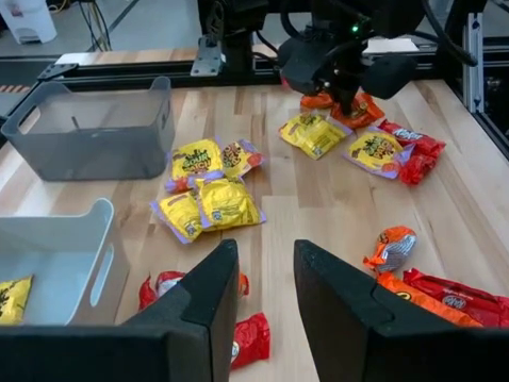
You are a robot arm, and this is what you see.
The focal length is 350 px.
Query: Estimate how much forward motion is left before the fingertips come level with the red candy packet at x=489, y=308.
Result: about 14.3 cm
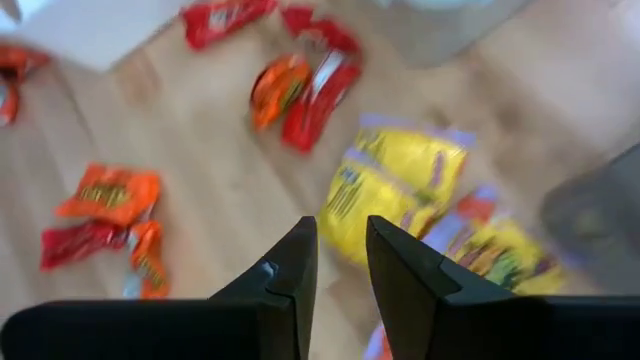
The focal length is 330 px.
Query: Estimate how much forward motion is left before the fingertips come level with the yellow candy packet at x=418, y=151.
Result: about 12.0 cm
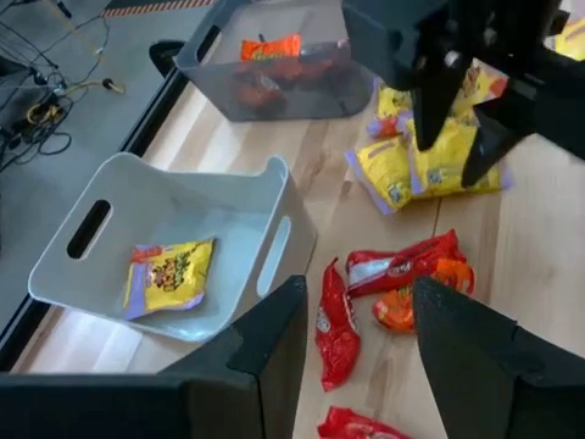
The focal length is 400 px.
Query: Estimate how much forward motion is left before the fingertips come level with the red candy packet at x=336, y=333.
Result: about 12.8 cm
